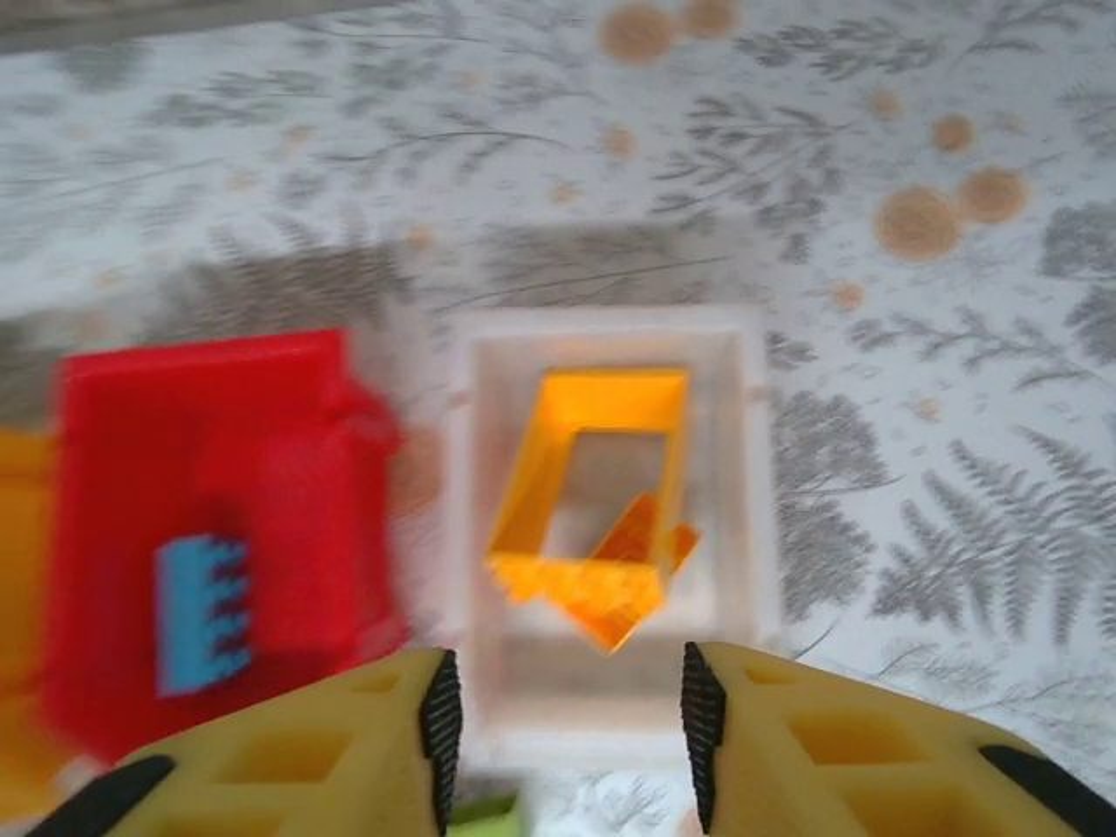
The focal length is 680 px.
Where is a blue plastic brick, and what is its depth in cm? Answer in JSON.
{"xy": [203, 585], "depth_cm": 29.4}
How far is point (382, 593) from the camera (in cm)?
30.1
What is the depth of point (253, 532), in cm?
32.9
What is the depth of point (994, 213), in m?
0.337
